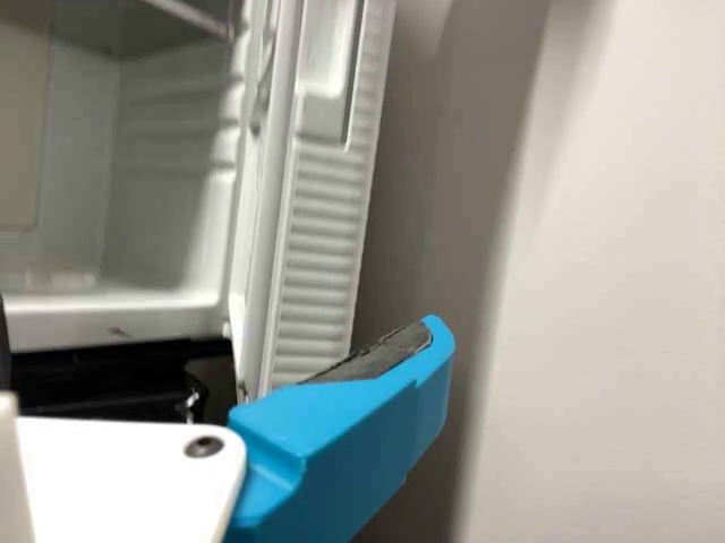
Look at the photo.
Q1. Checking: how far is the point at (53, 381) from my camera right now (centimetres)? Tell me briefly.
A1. The range from the camera to the point at (53, 381) is 38.3 centimetres.

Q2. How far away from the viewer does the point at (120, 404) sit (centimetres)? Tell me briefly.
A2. The range from the camera to the point at (120, 404) is 39.6 centimetres.

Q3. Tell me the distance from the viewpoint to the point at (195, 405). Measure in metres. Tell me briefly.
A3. The point at (195, 405) appears at a camera distance of 0.421 metres.

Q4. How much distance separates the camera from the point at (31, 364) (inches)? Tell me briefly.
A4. Measured from the camera, the point at (31, 364) is 14.6 inches away.

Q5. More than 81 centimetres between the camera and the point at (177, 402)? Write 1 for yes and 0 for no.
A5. 0

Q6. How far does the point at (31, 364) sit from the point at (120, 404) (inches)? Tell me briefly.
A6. distance from the point at (120, 404) to the point at (31, 364) is roughly 2.7 inches

